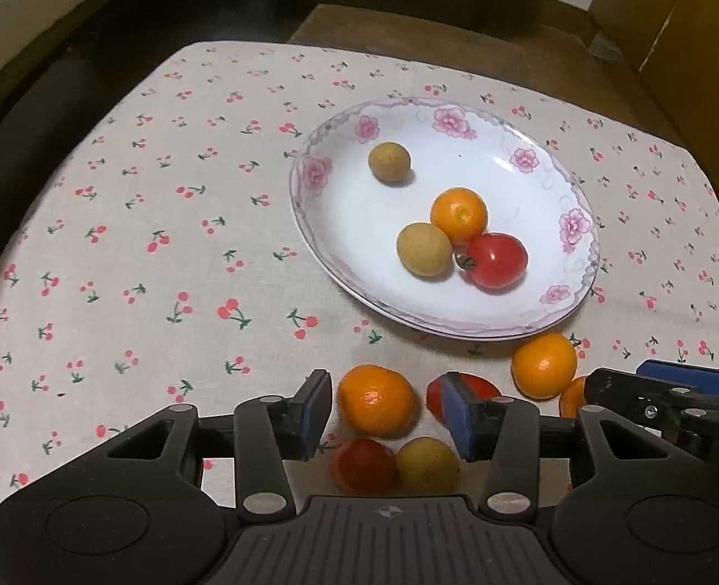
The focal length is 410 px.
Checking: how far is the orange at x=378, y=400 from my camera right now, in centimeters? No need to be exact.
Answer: 17cm
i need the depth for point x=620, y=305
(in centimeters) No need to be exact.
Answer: 24cm
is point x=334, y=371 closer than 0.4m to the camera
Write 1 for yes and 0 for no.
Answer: 1
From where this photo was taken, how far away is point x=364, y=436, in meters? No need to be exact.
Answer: 0.19m
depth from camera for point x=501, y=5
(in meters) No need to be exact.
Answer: 1.09m
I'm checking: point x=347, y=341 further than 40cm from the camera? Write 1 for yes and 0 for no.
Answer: 0
